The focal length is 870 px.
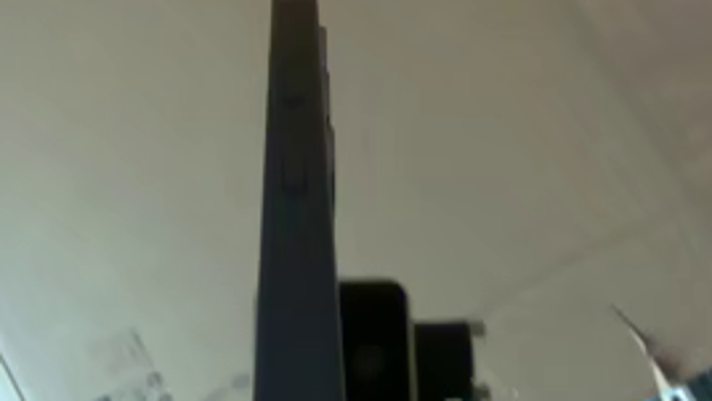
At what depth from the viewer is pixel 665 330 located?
75.8 cm

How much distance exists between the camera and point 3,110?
0.81 meters

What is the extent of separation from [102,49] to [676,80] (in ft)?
1.63

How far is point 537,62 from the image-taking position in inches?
30.22

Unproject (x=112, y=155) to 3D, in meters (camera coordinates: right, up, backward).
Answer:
(-0.225, 0.042, -0.791)

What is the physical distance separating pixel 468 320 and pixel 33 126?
1.448ft

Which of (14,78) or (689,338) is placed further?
(14,78)

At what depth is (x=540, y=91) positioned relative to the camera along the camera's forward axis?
2.514 ft

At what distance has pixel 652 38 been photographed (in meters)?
0.62

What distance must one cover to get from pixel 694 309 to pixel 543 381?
0.14 meters

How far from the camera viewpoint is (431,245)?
2.512 feet

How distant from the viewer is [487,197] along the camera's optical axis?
76.4 centimetres

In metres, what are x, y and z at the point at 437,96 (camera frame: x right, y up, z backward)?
(0.071, 0.091, -0.770)

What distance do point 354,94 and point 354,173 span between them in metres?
0.07

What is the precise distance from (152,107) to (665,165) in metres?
0.46

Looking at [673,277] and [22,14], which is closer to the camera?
[673,277]

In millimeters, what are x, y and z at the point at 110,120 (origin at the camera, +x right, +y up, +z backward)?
(-228, 74, -793)

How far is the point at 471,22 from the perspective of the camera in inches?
30.42

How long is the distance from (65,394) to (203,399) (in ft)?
0.44

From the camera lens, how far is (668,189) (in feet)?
2.49
